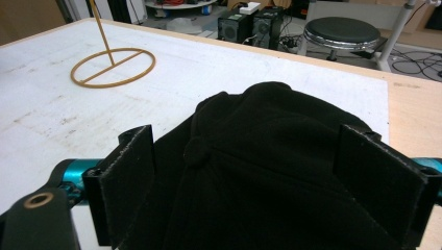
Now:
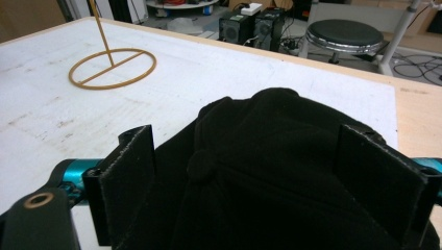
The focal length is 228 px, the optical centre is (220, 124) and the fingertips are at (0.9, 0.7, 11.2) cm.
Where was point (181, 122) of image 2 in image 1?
[180, 117]
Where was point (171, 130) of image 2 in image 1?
[170, 125]
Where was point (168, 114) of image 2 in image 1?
[167, 110]
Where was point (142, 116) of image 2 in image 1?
[142, 112]
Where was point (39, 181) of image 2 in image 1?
[44, 175]
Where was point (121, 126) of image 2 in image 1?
[122, 122]
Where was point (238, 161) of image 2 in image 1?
[230, 147]
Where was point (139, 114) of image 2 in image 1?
[139, 110]
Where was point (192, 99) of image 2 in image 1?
[190, 95]
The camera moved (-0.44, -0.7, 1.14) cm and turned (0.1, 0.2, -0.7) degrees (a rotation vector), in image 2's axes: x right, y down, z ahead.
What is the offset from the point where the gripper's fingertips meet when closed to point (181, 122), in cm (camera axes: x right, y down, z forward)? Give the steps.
In image 1: (180, 117)
Lens distortion: small
Without the rotation = (180, 117) rotated by (-0.1, -0.2, 0.7) degrees = (179, 117)
Parallax in y = 117 − 122 = -5 px, too small to triangulate
Depth ≈ 31.5 cm
Right of the camera = (x − centre x) × depth ÷ focal length = (181 − 220) × 31.5 ÷ 228 = -5.4 cm
Down from the camera = (y − centre y) × depth ÷ focal length = (122 − 124) × 31.5 ÷ 228 = -0.3 cm
From the fingertips = (right, down, depth) − fingertips = (-5.4, -0.3, 31.5) − (0.9, 0.7, 11.2) = (-6.3, -1.0, 20.3) cm
Between the fingers? no
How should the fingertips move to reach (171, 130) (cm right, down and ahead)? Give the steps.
In image 1: (170, 125)
Lens distortion: small
Without the rotation = (170, 125) rotated by (-0.1, -0.2, 0.7) degrees = (169, 125)
Parallax in y = 125 − 130 = -5 px, too small to triangulate
Depth ≈ 30.4 cm
Right of the camera = (x − centre x) × depth ÷ focal length = (171 − 220) × 30.4 ÷ 228 = -6.5 cm
Down from the camera = (y − centre y) × depth ÷ focal length = (130 − 124) × 30.4 ÷ 228 = 0.8 cm
From the fingertips = (right, down, depth) − fingertips = (-6.5, 0.8, 30.4) − (0.9, 0.7, 11.2) = (-7.4, 0.1, 19.2) cm
Between the fingers? no
